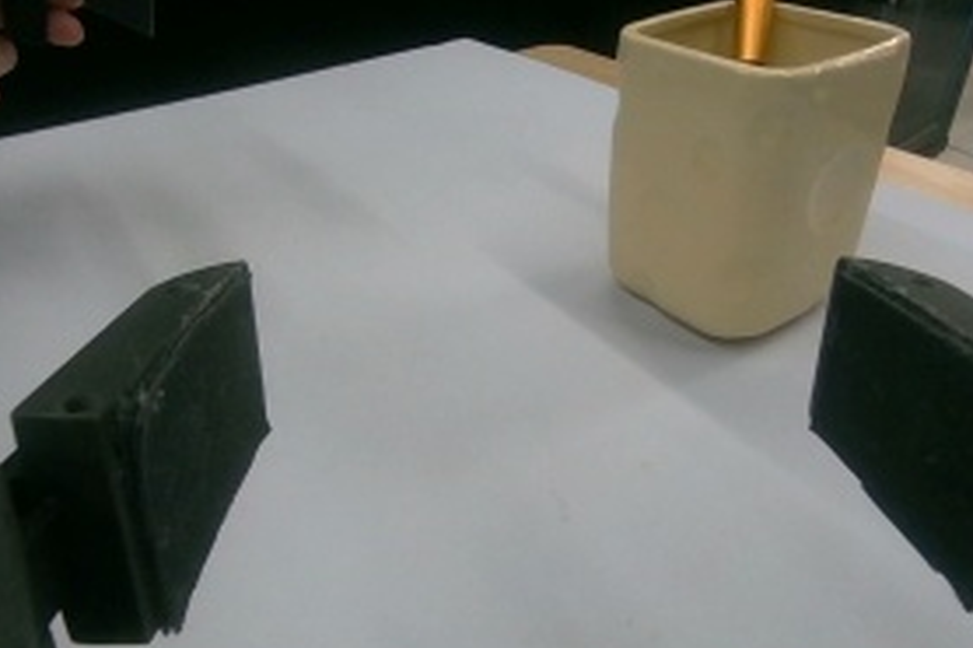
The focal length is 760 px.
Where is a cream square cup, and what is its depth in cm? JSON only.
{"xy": [747, 145], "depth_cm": 25.2}
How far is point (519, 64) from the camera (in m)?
0.630
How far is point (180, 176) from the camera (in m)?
0.470
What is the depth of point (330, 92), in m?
0.592
